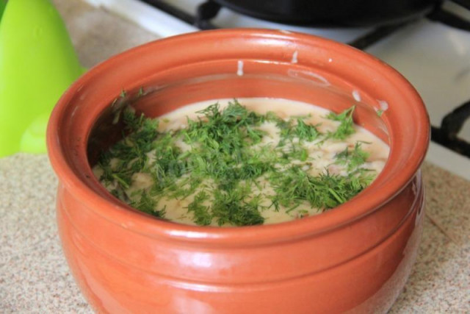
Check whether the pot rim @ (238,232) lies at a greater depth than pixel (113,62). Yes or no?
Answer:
No.
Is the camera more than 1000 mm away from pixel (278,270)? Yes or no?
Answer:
No.
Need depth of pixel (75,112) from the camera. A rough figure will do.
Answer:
659 mm.
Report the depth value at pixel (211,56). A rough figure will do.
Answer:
711 mm.
